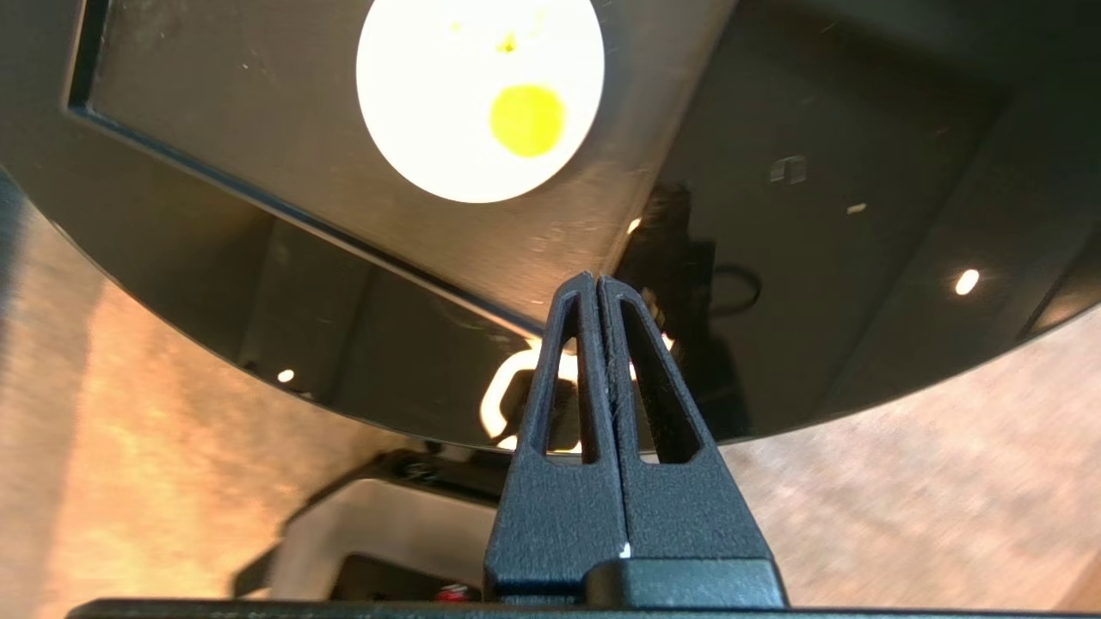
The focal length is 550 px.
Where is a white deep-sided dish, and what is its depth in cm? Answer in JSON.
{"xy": [460, 57], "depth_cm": 28.6}
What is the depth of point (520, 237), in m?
0.309
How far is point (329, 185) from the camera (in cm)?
32.6
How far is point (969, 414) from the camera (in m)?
0.675
